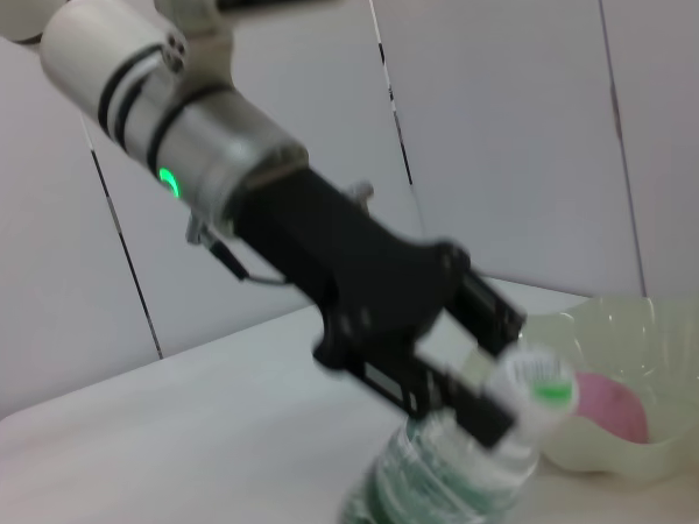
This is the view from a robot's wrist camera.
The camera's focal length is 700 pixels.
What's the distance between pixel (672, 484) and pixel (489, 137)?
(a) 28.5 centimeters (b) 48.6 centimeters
b
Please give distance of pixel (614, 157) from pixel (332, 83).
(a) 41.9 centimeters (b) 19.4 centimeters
a
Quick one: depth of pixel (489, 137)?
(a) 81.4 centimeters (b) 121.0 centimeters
a
